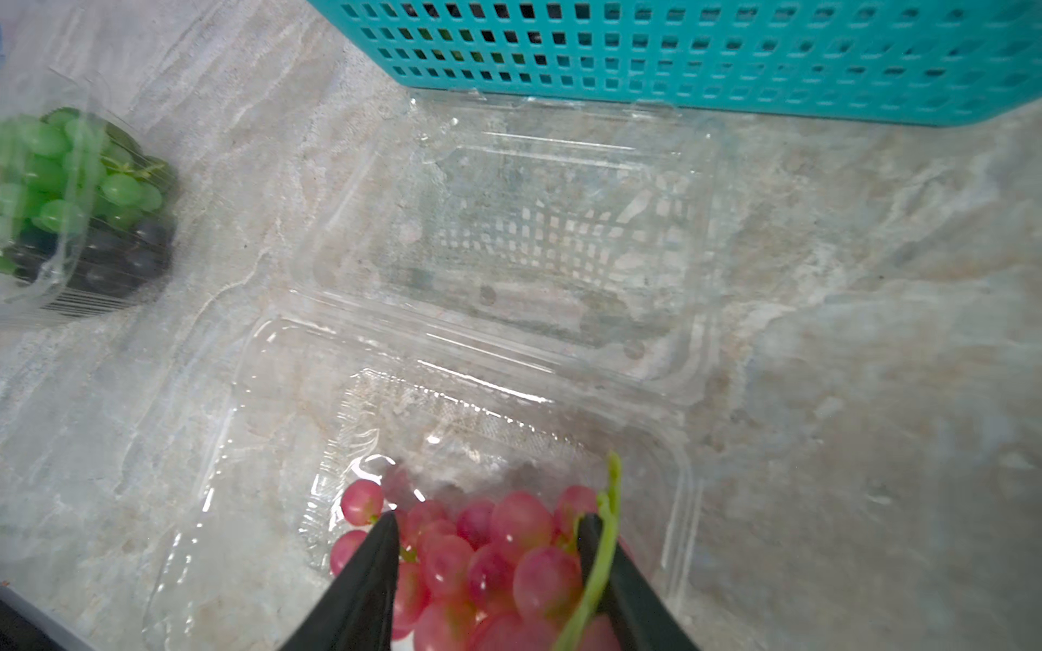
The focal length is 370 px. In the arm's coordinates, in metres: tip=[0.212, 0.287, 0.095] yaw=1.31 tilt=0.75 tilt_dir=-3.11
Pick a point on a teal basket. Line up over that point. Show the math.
Teal basket: at (931, 62)
Spot straight below the gripper: (552, 484)
Gap right in the picture ≈ 0.145 m
Gap up in the picture ≈ 0.143 m
Picture right, in the arm's axes = (cos(yaw), sin(yaw)) = (cos(1.31), sin(1.31)) = (0.258, 0.966)
Picture up, in the arm's axes = (-sin(yaw), cos(yaw)) = (-0.966, 0.258)
Move = gap right × picture right + gap up × picture up = 0.145 × (0.258, 0.966) + 0.143 × (-0.966, 0.258) = (-0.101, 0.177) m
Target = tip + move = (0.212, 0.287) + (-0.101, 0.177) = (0.111, 0.464) m
Distance to move = √((-0.101)² + 0.177²) = 0.204 m
Lined up before moving (within 0.02 m)? 0.204 ≥ 0.02, so no
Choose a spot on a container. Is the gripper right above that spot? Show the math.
Container: at (432, 371)
Spot straight below the gripper: (552, 484)
Gap right in the picture ≈ -0.065 m
Gap up in the picture ≈ 0.052 m
Picture right, in the arm's axes = (cos(yaw), sin(yaw)) = (cos(1.31), sin(1.31)) = (0.258, 0.966)
Picture up, in the arm's axes = (-sin(yaw), cos(yaw)) = (-0.966, 0.258)
Move = gap right × picture right + gap up × picture up = -0.065 × (0.258, 0.966) + 0.052 × (-0.966, 0.258) = (-0.067, -0.049) m
Target = tip + move = (0.212, 0.287) + (-0.067, -0.049) = (0.145, 0.238) m
Distance to move = √((-0.067)² + (-0.049)²) = 0.083 m
Lined up (within 0.02 m)? 0.083 ≥ 0.02, so no
